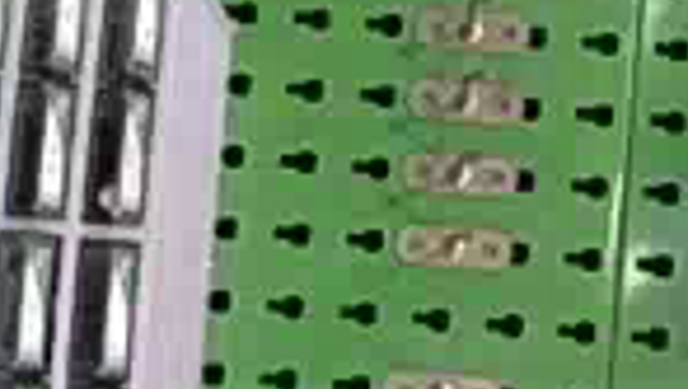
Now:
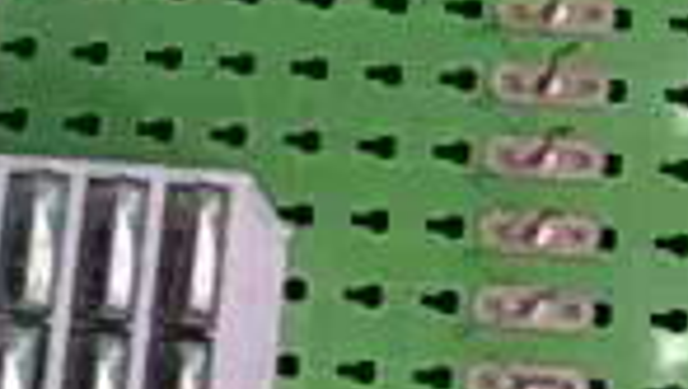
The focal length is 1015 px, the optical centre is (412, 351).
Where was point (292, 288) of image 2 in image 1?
[237, 82]
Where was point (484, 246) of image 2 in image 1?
[420, 42]
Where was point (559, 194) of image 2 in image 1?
out of view
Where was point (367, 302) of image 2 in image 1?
[309, 98]
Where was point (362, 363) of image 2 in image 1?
[304, 155]
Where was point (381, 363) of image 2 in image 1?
[322, 153]
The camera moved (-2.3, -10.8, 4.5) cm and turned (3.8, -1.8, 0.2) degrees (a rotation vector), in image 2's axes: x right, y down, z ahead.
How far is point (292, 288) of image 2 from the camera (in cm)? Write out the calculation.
In image 1: (237, 82)
Lens distortion: small
With the camera's turn undone = (237, 82) rotated by (-3.8, 1.8, -0.2) degrees = (271, 155)
Parallax in y = 155 − 288 = -133 px
Pixels from centre = 155 − 351 = -196 px
Depth = (focal length × move down − pixels from centre × move ahead) ÷ parallax = (1015 × (-10.8) − (-196) × 4.5) ÷ (-133) = (-10962 − (-882)) ÷ (-133) = -10080 ÷ (-133) = 75.8 cm
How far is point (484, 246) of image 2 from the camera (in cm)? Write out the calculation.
In image 1: (420, 42)
Lens distortion: small
With the camera's turn undone = (420, 42) rotated by (-3.8, 1.8, -0.2) degrees = (451, 114)
Parallax in y = 114 − 246 = -132 px
Pixels from centre = 114 − 351 = -237 px
Depth = (focal length × move down − pixels from centre × move ahead) ÷ parallax = (1015 × (-10.8) − (-237) × 4.5) ÷ (-132) = (-10962 − (-1066.5)) ÷ (-132) = -9895.5 ÷ (-132) = 75.0 cm
